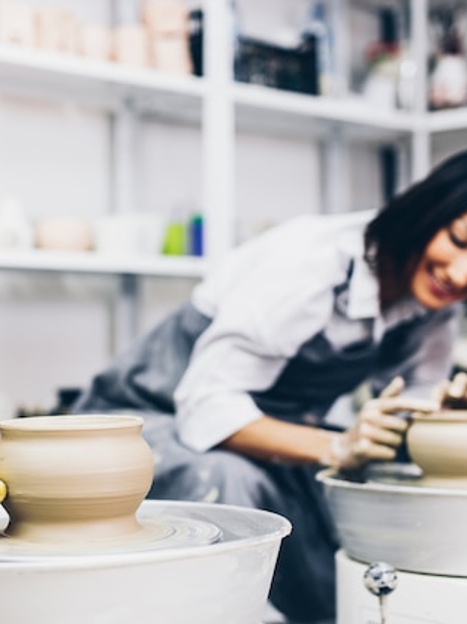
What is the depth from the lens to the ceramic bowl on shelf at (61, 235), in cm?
264.8
